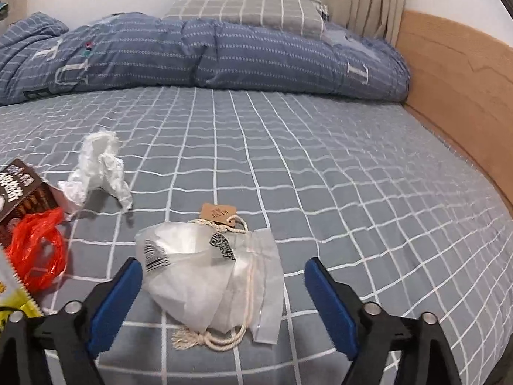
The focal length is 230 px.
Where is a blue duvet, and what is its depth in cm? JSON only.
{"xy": [128, 54], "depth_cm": 50.4}
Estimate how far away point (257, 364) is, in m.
0.12
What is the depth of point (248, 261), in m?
0.15
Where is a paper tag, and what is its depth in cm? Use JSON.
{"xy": [212, 213], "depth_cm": 22.0}
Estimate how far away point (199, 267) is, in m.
0.14
